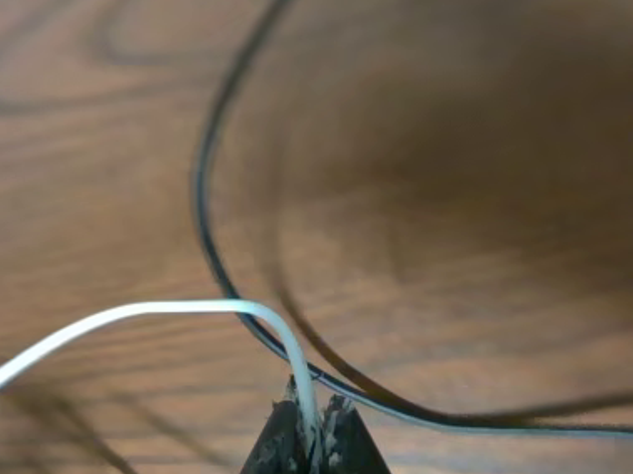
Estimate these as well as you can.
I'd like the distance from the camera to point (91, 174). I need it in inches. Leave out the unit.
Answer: 11
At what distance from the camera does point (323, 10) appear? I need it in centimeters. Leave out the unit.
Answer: 26
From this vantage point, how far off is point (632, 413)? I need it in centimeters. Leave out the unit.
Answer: 20
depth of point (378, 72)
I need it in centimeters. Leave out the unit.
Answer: 25
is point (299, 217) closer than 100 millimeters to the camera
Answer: no
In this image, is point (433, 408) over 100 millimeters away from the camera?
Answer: yes
